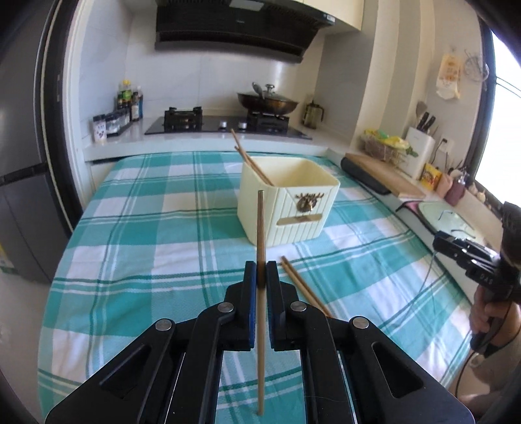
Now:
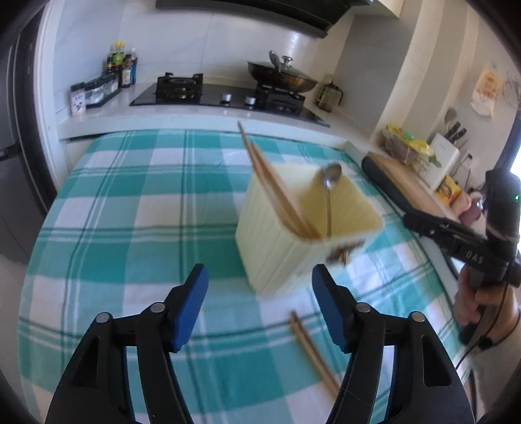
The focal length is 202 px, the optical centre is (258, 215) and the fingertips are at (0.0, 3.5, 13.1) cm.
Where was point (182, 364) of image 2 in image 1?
[198, 291]
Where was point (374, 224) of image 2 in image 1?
[330, 182]
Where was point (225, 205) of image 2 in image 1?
[228, 197]
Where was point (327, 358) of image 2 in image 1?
[315, 290]
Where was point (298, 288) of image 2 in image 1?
[285, 242]
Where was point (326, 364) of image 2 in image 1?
[314, 294]
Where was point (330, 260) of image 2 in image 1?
[301, 211]
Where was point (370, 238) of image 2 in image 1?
[329, 194]
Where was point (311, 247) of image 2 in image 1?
[279, 191]
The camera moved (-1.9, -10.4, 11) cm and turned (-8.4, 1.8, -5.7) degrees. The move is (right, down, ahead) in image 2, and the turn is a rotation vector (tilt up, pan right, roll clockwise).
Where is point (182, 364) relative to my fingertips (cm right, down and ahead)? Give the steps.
Same point in image 1: (198, 291)
Lens distortion: too large to triangulate
Depth ≈ 16.5 cm
Right of the camera ≈ -8.4 cm
Down from the camera ≈ 16.3 cm
From the fingertips = (right, down, depth) - fingertips = (-8.4, 16.3, 16.5) - (0.0, 3.5, 13.1) = (-8.4, 12.8, 3.4) cm
Between the fingers? no
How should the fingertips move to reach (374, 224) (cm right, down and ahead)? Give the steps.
Same point in image 1: (330, 182)
Lens distortion: significant, but it mostly cancels in the depth
Without the rotation = (330, 182) rotated by (8.4, -1.8, 5.7) degrees = (330, 159)
Disparity in y = 159 - 224 = -65 px
Pixels from centre = 159 - 215 = -56 px
Depth = (focal length * move down - pixels from centre * move ahead) / disparity = (202 * (-10.4) - (-56) * 11) / (-65) = (-2100.8 - (-616)) / (-65) = -1484.8 / (-65) = 22.8 cm
Right of the camera ≈ 14.8 cm
Down from the camera ≈ 1.1 cm
From the fingertips = (right, down, depth) - fingertips = (14.8, 1.1, 22.8) - (0.0, 3.5, 13.1) = (14.8, -2.4, 9.7) cm
Between the fingers? no
